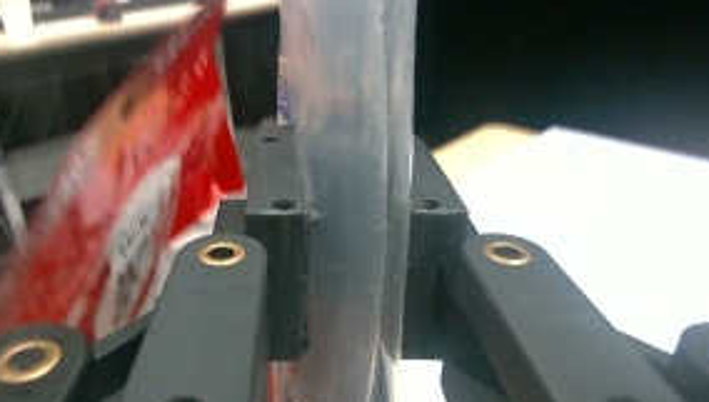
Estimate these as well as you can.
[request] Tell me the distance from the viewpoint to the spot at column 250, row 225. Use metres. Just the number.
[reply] 0.084
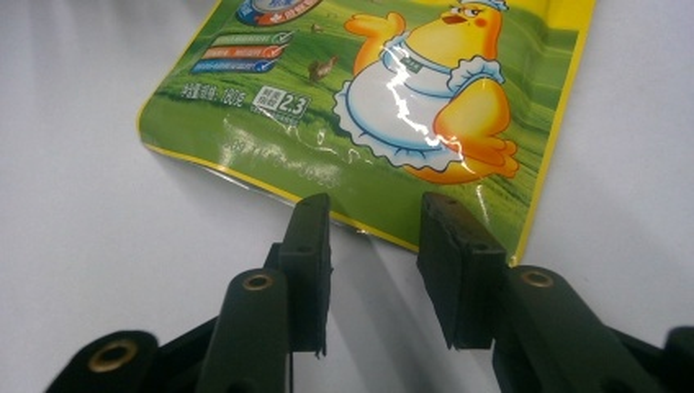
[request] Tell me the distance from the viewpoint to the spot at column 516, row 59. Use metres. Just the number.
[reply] 0.124
